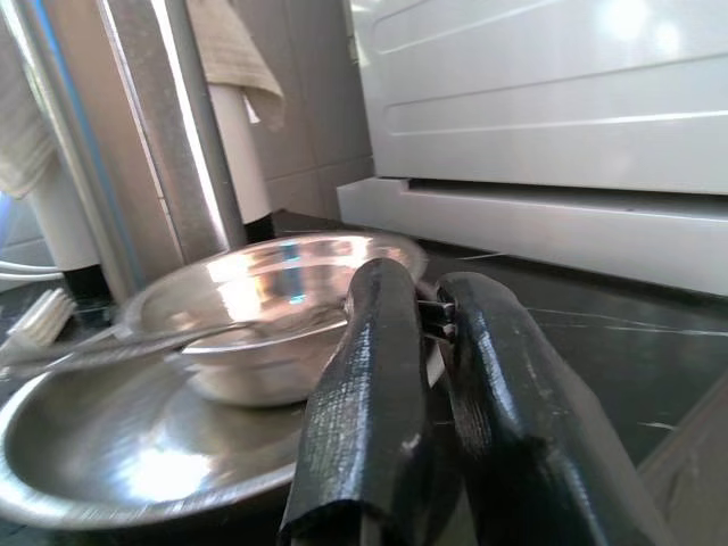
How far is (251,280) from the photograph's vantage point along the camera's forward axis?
11.56 inches

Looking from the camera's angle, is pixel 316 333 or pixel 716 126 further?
pixel 716 126

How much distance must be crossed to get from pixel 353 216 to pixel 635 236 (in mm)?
350

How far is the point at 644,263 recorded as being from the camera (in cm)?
31.7

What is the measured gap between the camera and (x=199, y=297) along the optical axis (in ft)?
0.943

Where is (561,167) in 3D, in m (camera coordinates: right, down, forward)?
(0.159, -0.078, 0.361)

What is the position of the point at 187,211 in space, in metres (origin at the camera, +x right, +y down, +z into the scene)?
(-0.131, -0.040, 0.335)

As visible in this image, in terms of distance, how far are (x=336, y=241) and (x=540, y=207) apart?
201 millimetres

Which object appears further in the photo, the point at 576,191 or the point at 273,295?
the point at 576,191

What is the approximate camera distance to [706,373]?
8.19 inches

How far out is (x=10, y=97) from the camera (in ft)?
1.152

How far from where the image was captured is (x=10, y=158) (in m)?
0.364

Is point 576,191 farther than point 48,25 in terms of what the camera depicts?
Yes

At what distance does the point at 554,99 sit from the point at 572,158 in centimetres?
4.8

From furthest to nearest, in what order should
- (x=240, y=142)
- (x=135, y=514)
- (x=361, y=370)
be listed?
(x=240, y=142), (x=135, y=514), (x=361, y=370)

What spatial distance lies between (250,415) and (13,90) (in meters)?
0.335

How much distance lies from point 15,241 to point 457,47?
0.489 m

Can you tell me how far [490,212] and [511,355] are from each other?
1.202 feet

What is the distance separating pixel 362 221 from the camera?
58.4 centimetres

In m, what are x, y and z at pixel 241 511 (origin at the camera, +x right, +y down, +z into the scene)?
(-0.035, 0.072, 0.130)

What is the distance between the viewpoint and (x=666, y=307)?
10.41 inches

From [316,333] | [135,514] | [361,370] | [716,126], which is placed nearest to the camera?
[361,370]

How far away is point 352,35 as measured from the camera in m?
0.517
